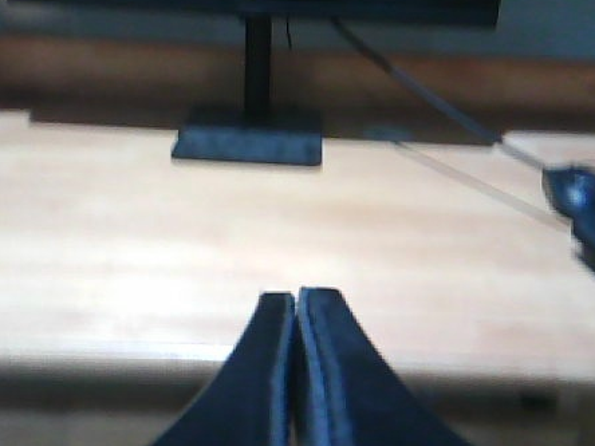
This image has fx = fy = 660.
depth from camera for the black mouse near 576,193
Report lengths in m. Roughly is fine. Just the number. 0.67
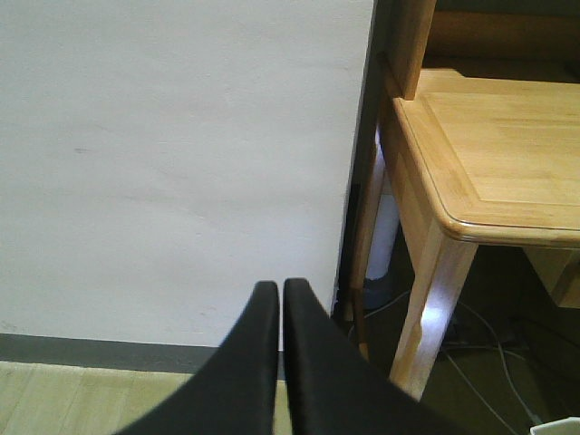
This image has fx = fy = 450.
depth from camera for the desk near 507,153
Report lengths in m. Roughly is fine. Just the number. 0.56
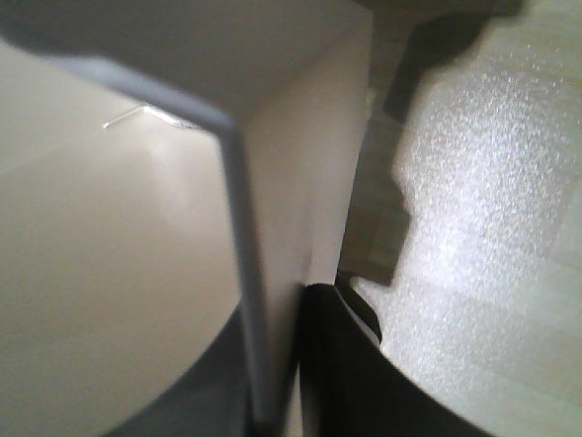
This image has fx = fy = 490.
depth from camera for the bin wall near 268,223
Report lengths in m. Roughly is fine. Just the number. 0.07
